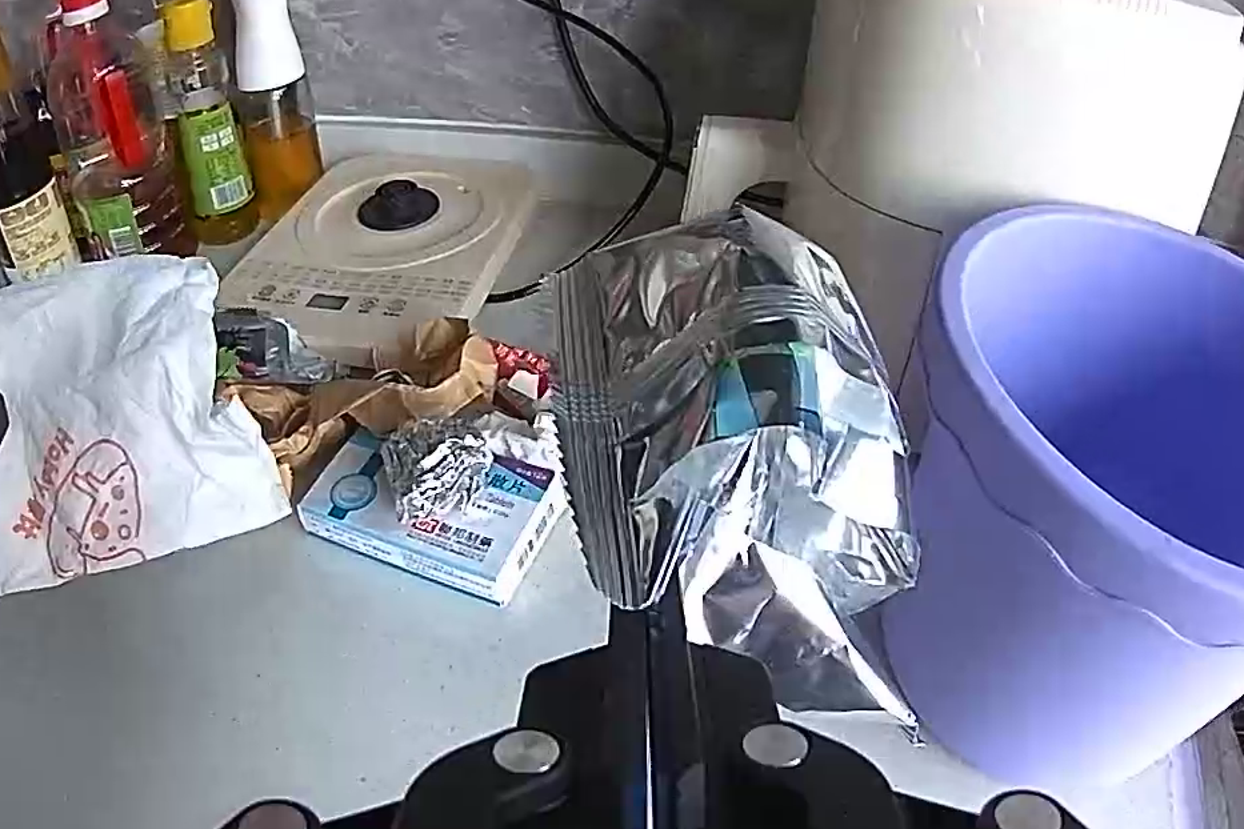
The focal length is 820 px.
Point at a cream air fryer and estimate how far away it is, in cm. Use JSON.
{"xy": [992, 61], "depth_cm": 27.6}
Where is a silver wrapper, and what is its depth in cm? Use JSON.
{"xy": [726, 404], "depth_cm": 11.4}
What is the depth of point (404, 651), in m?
0.320
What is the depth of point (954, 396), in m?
0.214
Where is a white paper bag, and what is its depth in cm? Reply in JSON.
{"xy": [118, 464], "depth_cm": 16.9}
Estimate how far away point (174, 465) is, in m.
0.173
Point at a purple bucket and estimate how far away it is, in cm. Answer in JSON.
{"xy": [1170, 488], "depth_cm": 31.6}
